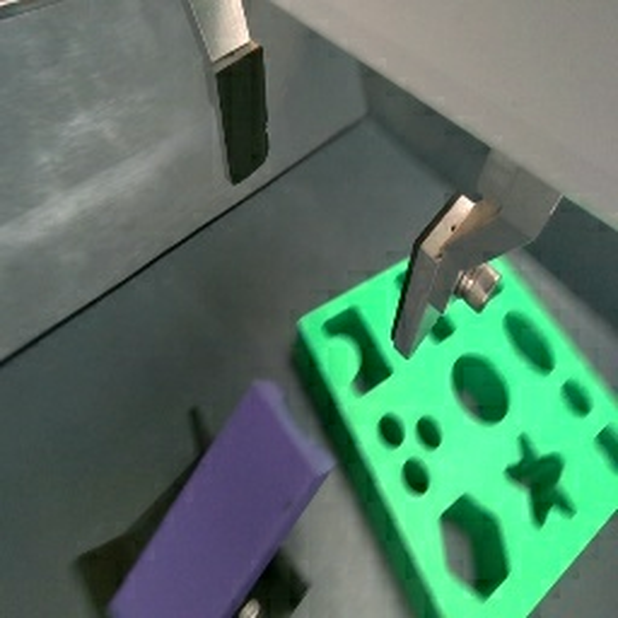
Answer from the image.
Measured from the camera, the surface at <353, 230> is 46.7 centimetres away.
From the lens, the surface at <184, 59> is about 42.2 centimetres away.
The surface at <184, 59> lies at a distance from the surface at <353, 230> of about 24.5 centimetres.
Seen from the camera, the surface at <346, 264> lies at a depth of 44.2 centimetres.
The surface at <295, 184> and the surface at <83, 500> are 35.0 centimetres apart.
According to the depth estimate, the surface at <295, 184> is 49.4 centimetres from the camera.
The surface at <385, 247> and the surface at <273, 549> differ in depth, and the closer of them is the surface at <273, 549>.
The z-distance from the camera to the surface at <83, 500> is 30.1 centimetres.
